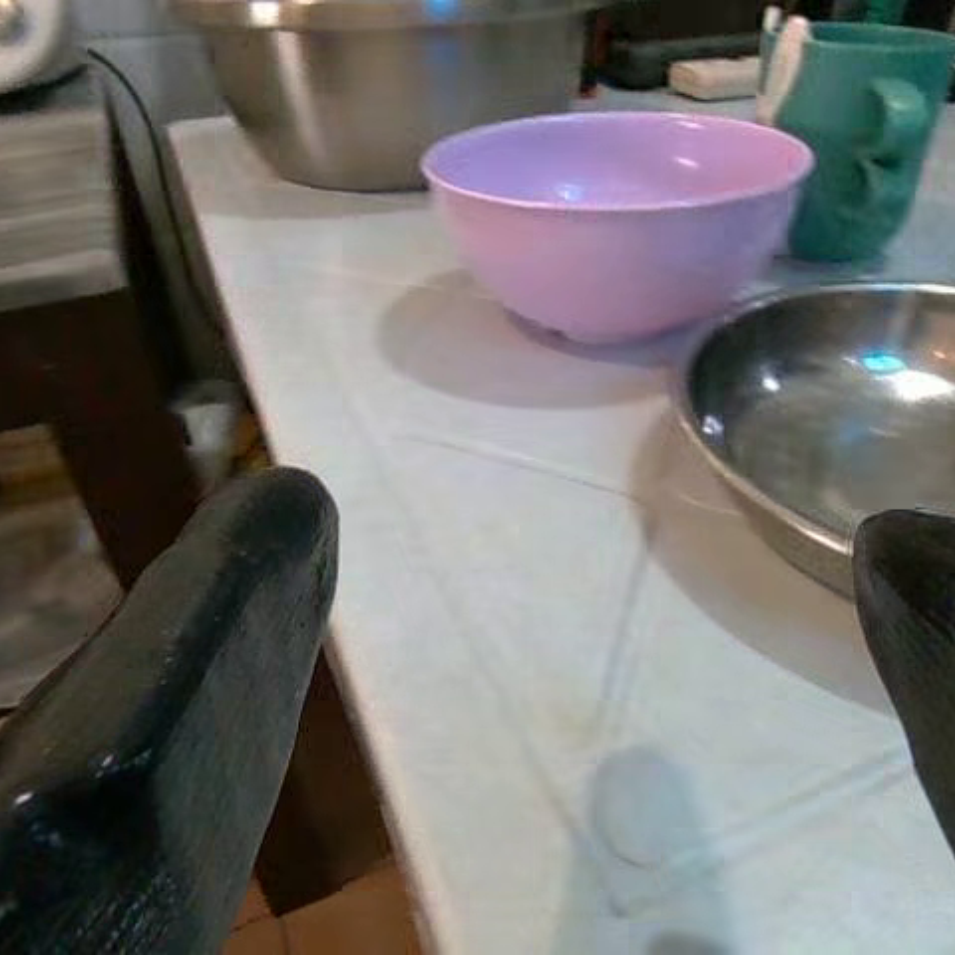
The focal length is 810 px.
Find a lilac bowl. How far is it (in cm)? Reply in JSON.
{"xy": [615, 227], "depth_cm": 24.8}
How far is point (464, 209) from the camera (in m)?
0.273
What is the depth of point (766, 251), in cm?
27.7
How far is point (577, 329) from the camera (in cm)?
29.7
